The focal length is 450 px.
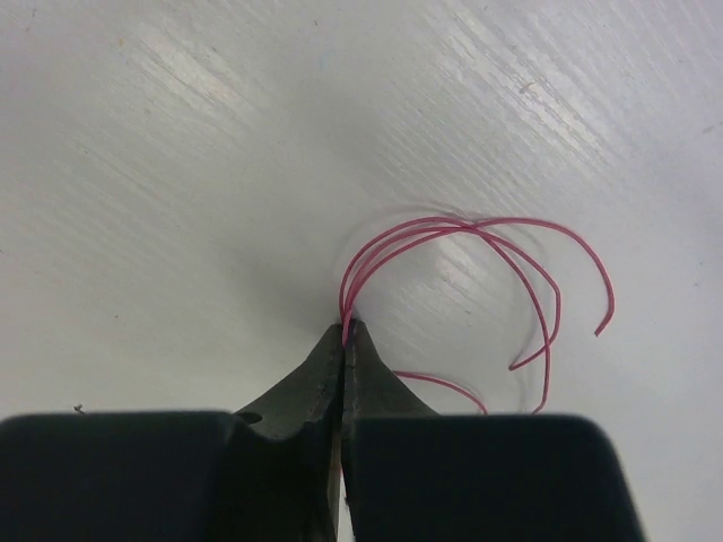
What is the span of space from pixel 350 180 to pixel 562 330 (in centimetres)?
9.2

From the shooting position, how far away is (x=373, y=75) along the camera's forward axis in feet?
0.361

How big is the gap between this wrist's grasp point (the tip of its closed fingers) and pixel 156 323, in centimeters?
6.5

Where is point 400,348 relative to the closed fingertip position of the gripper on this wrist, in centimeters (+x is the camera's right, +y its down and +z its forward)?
(1.8, 0.7, 1.0)

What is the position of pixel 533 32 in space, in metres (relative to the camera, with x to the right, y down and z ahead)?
(0.041, -0.058, 0.106)

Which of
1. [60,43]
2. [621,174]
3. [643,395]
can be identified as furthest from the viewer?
[643,395]

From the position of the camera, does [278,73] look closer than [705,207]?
Yes

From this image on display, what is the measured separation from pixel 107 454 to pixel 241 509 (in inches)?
0.44

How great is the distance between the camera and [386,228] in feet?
0.437

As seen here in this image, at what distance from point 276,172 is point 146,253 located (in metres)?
0.050

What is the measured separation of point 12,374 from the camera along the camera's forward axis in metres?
0.163

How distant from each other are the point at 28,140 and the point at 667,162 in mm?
174

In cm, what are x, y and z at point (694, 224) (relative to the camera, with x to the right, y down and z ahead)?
(10.1, -1.5, 13.4)

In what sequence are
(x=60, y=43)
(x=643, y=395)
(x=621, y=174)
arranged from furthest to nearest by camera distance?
(x=643, y=395) → (x=621, y=174) → (x=60, y=43)

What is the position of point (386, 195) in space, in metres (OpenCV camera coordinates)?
(0.007, -0.022, 0.128)

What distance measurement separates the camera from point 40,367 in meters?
0.161

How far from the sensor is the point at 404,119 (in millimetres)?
116

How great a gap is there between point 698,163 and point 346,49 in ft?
0.336

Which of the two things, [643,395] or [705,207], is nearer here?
[705,207]

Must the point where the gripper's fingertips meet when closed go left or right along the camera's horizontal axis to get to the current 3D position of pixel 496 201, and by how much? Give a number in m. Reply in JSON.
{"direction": "right", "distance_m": 0.044}

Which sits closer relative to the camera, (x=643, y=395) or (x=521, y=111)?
(x=521, y=111)

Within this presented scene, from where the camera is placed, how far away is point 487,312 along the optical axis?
5.94 inches

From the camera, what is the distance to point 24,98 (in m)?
0.111

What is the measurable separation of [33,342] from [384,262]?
127mm

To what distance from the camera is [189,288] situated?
0.143m

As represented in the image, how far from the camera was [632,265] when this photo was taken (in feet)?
0.465

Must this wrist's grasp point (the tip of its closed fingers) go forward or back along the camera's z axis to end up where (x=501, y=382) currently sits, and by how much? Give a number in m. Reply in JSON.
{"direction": "forward", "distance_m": 0.020}
